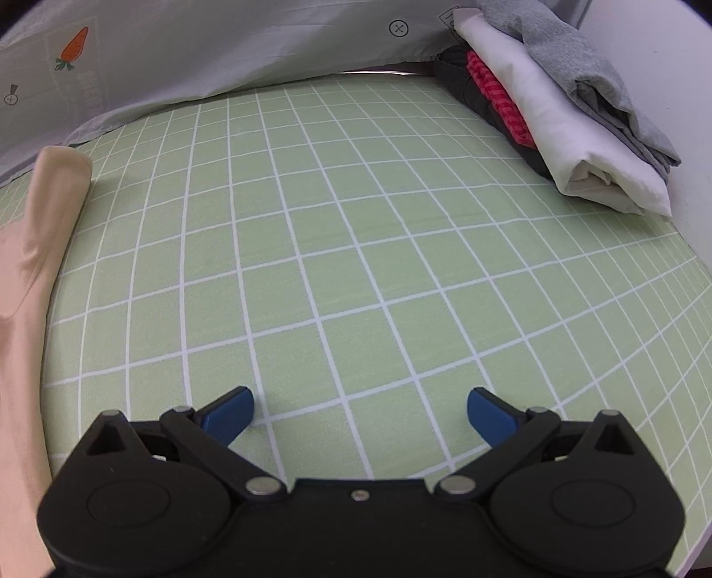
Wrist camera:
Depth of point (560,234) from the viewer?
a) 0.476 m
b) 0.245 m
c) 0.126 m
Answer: b)
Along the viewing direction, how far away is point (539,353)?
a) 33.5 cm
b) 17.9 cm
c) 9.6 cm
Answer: b)
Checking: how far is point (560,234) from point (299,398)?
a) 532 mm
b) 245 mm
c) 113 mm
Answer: b)
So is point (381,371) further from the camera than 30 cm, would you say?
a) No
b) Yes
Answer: a)
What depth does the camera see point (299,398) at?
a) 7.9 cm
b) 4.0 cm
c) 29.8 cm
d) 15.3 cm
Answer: d)
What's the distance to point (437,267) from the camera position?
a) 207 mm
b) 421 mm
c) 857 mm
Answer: a)
